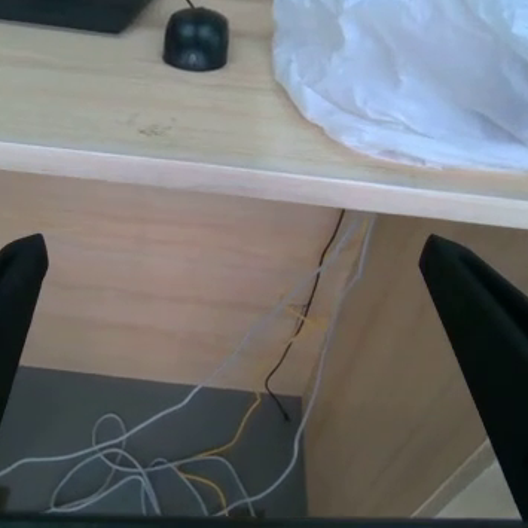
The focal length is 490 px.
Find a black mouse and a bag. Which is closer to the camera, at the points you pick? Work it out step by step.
Black mouse: pixel (197, 29), depth: about 37.9 cm
Bag: pixel (518, 82), depth: about 26.2 cm
Compare the depths: 26.2 < 37.9
Closer: bag
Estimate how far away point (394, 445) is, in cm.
67.5
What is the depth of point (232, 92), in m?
0.357
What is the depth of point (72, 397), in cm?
116.2
